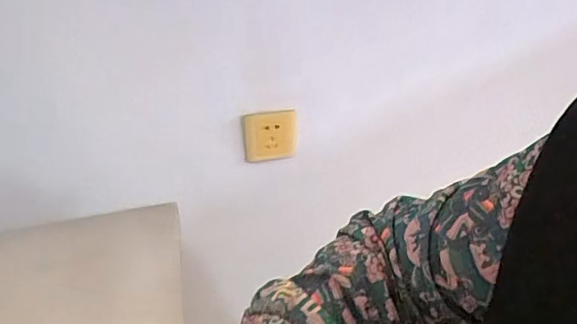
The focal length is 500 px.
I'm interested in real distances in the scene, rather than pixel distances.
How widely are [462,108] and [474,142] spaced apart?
0.088 metres

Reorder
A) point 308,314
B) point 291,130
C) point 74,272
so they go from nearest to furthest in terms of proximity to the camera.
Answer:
point 308,314 < point 74,272 < point 291,130

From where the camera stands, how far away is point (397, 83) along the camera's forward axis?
0.865m

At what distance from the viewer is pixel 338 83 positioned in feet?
2.660

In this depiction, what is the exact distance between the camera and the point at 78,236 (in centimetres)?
49.3

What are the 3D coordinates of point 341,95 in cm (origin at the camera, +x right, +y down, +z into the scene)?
(8.8, -10.9, 83.3)

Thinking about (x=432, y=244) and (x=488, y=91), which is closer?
(x=432, y=244)

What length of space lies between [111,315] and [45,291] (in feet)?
0.232

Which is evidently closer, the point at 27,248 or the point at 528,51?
the point at 27,248

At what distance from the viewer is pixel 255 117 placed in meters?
0.793

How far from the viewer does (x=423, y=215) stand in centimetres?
34.5

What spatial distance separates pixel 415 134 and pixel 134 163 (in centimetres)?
50.7

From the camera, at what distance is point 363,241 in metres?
0.370

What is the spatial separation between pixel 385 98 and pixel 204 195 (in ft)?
1.171

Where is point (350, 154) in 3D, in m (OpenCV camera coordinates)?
(0.112, -0.014, 0.915)

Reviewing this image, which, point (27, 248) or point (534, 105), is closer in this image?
point (27, 248)

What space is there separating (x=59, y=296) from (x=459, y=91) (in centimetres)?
73.6

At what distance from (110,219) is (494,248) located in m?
0.374

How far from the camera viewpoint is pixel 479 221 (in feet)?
0.986

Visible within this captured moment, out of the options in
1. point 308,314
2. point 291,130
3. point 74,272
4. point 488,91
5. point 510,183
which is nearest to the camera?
point 510,183

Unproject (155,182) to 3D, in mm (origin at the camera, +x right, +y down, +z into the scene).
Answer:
(-218, 34, 827)

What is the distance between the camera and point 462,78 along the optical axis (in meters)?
0.890

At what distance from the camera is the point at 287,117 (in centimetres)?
81.5
